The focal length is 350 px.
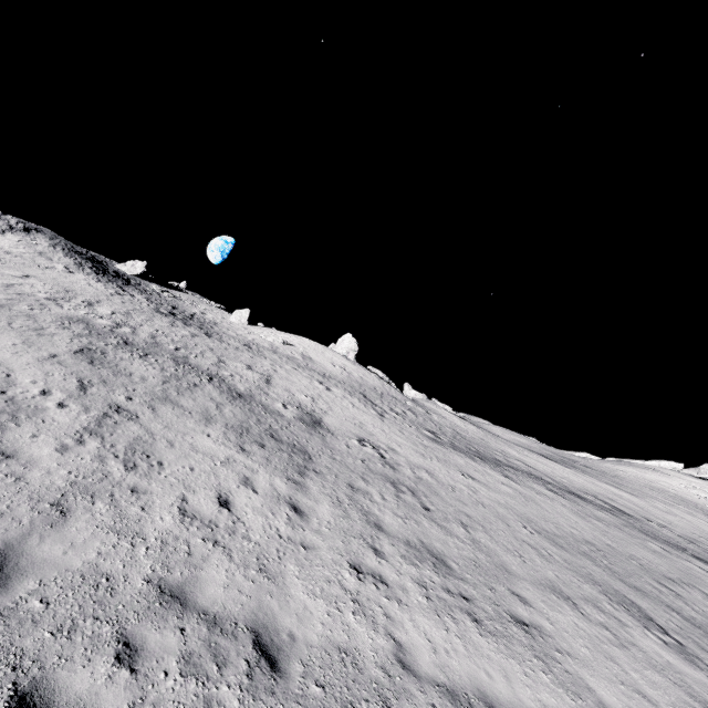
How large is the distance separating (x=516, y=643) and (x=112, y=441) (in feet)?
36.3

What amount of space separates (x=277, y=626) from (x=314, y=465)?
276 inches

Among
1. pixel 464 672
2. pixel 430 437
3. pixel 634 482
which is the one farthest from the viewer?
pixel 634 482

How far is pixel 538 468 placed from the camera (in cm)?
3030

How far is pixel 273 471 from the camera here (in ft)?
37.4

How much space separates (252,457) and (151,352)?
36.9 ft

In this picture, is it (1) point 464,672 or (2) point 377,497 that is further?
(2) point 377,497

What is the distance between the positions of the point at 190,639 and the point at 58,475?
4.94 m

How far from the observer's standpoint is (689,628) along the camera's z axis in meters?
11.2

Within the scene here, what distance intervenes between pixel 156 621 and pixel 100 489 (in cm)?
365

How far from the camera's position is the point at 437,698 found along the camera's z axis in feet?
19.0

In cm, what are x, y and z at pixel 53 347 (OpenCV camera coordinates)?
(-1246, -25, 1469)

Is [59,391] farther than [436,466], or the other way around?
[436,466]

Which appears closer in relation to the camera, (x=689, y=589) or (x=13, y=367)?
(x=13, y=367)

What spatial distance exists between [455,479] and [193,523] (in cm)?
1306

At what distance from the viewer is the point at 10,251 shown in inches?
1169

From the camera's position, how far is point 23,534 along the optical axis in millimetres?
5965

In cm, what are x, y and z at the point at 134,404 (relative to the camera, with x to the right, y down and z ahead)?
(-775, 178, 1249)

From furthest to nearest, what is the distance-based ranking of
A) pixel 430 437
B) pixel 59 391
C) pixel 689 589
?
pixel 430 437
pixel 689 589
pixel 59 391

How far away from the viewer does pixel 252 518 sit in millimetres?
8695

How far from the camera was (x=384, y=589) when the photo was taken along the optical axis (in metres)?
7.91

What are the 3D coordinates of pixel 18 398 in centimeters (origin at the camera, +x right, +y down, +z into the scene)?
(-954, 127, 1005)

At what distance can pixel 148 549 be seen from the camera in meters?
6.63
